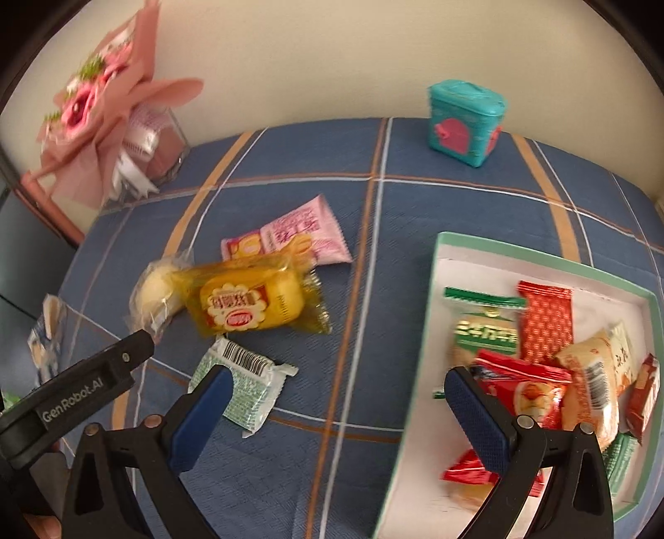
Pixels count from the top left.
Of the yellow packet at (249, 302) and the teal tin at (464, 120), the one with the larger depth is the teal tin.
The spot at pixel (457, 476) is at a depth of 105 mm.
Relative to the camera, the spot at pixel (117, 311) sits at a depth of 234 mm.
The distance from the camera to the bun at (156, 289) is 175 mm.
